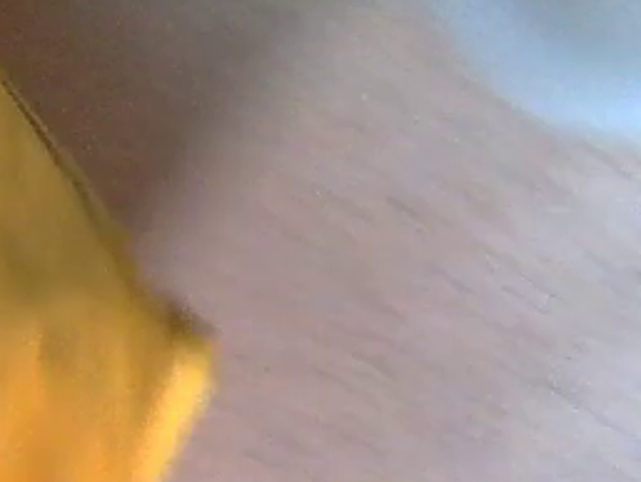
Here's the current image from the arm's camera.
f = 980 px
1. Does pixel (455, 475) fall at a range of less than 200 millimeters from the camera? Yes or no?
no
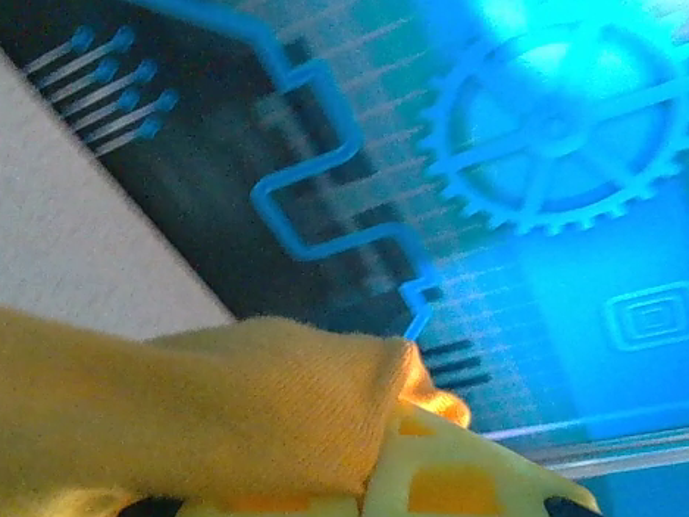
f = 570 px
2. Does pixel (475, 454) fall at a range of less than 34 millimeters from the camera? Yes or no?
no
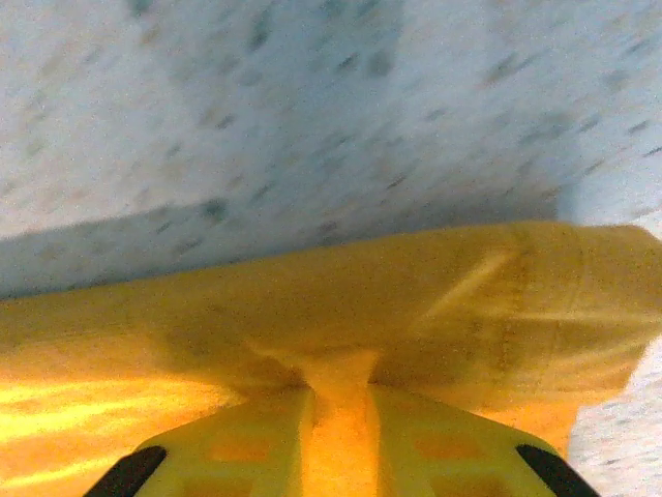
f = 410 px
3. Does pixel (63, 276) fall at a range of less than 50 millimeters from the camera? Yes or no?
no
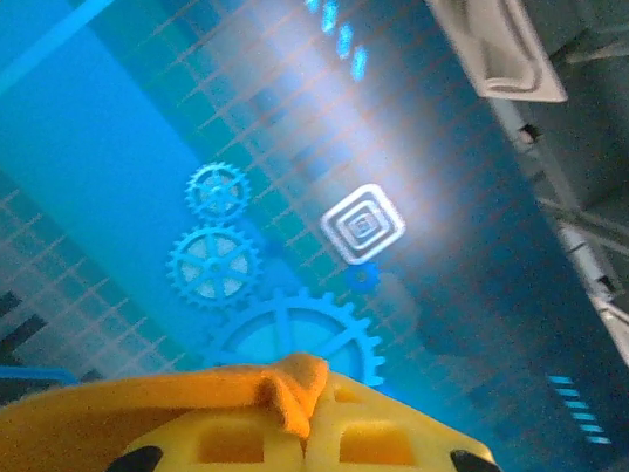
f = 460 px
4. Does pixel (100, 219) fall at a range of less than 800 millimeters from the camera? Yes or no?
yes
